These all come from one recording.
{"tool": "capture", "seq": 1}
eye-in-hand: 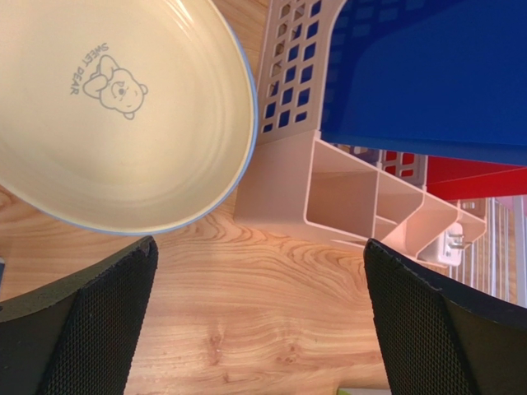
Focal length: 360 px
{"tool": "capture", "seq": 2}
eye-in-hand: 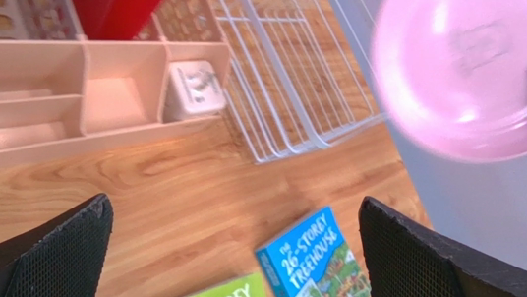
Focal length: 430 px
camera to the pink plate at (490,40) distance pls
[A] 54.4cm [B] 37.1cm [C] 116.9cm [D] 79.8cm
[B] 37.1cm
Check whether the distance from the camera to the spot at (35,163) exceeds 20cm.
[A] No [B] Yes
[B] Yes
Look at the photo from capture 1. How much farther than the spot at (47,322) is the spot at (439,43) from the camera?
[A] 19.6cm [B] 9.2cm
[A] 19.6cm
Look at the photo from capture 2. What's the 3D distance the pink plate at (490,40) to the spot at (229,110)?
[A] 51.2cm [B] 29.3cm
[B] 29.3cm
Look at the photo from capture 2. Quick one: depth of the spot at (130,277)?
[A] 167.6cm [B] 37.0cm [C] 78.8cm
[B] 37.0cm
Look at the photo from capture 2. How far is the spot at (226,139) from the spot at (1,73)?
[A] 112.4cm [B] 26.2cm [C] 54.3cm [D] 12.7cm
[B] 26.2cm
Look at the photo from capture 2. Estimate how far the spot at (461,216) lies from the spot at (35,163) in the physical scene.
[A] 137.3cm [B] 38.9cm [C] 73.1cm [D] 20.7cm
[C] 73.1cm
